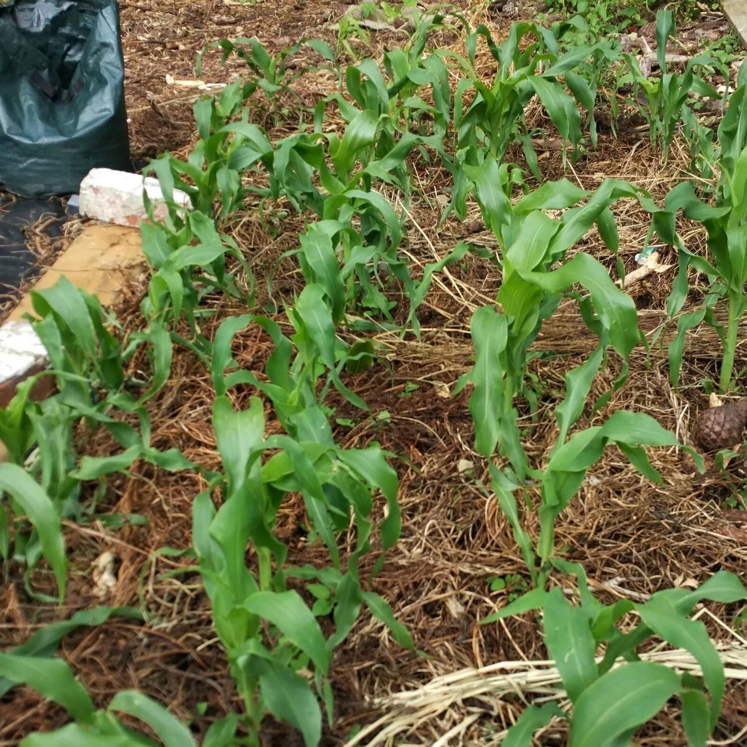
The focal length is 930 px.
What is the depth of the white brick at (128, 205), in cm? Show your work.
Edges: (80, 188), (191, 208)
Physical size ≈ 36.0 cm
Apparent size = √((191 - 80)² + (208 - 188)²) = 113 px
Distance from the camera = focal length · physical size / apparent size = 930 · 36.0 / 113 = 296.3 cm
